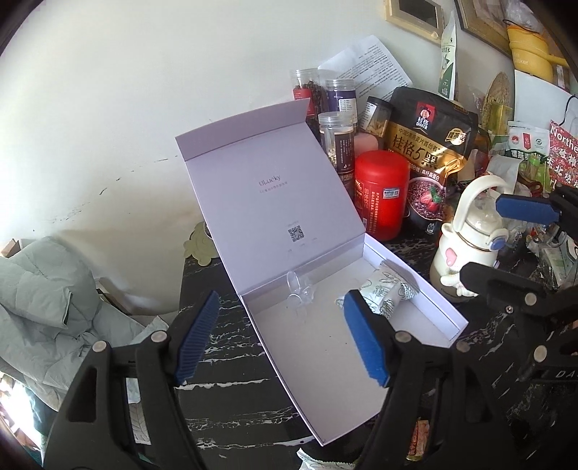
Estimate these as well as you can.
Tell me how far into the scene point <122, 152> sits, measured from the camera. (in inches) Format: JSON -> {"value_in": 15.8}
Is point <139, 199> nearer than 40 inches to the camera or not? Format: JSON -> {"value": true}
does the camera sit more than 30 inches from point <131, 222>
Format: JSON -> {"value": false}
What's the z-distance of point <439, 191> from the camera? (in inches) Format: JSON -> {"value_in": 12.5}
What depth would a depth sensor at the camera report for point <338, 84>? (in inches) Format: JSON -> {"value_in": 13.3}
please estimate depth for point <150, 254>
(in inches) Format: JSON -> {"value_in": 23.1}
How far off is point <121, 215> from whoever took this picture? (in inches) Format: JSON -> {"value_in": 19.4}
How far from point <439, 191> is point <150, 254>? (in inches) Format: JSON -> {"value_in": 29.2}
